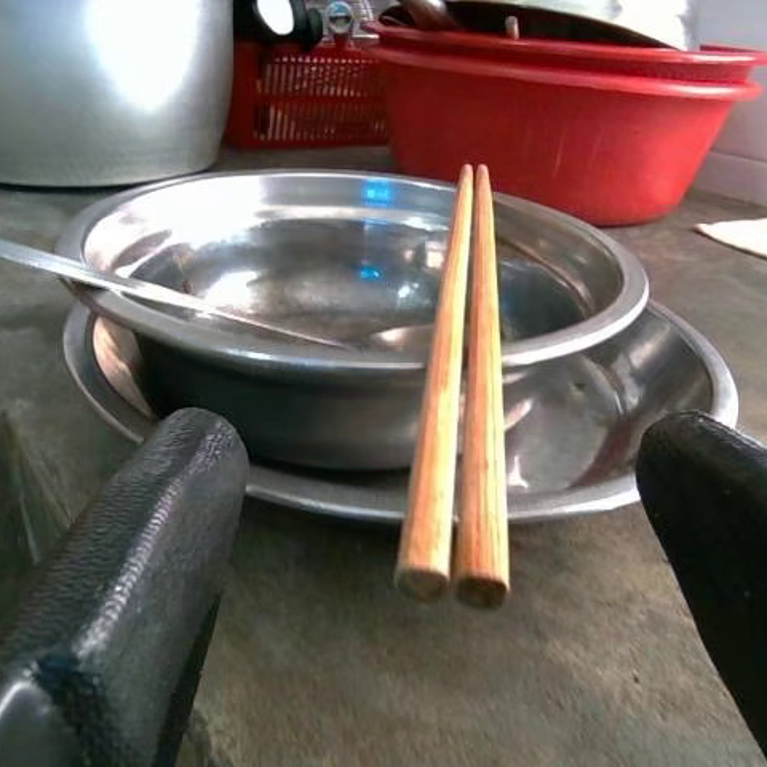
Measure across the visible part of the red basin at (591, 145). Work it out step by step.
Actual size ≈ 20.5 cm
Edges: (391, 124), (704, 157)
Apparent size = √((704 - 391)² + (157 - 124)²) = 315 px
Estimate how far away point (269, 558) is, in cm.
14.2
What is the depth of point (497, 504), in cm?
8.0
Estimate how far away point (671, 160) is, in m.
0.402
